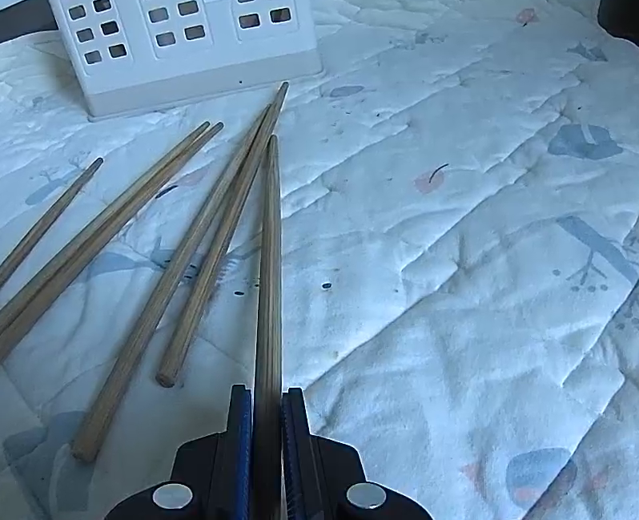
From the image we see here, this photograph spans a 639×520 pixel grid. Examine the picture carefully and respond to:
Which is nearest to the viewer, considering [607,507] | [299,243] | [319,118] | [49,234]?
[607,507]

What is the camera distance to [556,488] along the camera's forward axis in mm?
109

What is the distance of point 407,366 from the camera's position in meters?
0.147

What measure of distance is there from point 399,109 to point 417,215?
111 millimetres

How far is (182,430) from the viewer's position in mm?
138

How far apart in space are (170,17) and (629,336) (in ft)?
1.081

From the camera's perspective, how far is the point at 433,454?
4.86 inches

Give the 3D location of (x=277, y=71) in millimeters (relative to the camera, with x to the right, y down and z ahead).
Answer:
(-28, -138, 342)

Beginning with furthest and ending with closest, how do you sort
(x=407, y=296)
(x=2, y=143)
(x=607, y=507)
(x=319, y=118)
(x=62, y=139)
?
(x=2, y=143) → (x=62, y=139) → (x=319, y=118) → (x=407, y=296) → (x=607, y=507)

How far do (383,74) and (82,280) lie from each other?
0.250m

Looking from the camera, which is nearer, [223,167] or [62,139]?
[223,167]

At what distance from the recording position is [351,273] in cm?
18.2

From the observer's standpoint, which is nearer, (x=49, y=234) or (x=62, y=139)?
(x=49, y=234)

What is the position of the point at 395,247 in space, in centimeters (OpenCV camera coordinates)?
(3.0, -0.5, 19.0)

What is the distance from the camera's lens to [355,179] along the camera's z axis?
9.13 inches

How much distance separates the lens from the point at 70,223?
0.785 ft

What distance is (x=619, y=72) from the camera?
0.310m

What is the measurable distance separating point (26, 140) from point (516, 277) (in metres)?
0.382

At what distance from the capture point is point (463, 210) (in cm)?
20.2

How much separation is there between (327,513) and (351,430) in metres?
0.059

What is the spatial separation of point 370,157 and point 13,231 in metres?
0.203

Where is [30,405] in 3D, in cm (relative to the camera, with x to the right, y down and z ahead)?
(-10.3, 5.2, 15.1)

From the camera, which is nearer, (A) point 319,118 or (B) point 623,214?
(B) point 623,214
